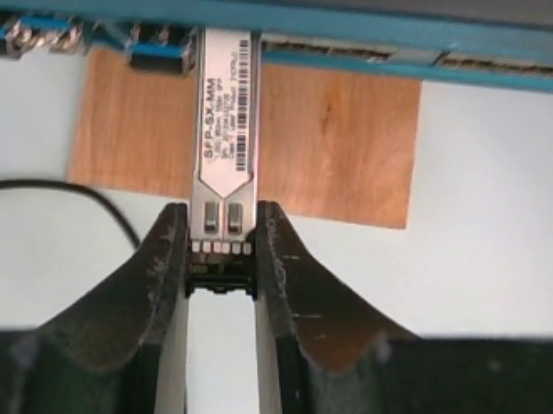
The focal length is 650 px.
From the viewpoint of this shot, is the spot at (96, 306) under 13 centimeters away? yes
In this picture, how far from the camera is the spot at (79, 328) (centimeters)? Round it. 8 centimeters
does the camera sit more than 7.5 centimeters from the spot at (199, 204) yes
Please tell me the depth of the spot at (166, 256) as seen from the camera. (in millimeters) 105 millimeters
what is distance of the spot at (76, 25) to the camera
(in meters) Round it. 0.13 meters
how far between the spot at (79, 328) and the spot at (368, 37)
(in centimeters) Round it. 8 centimeters
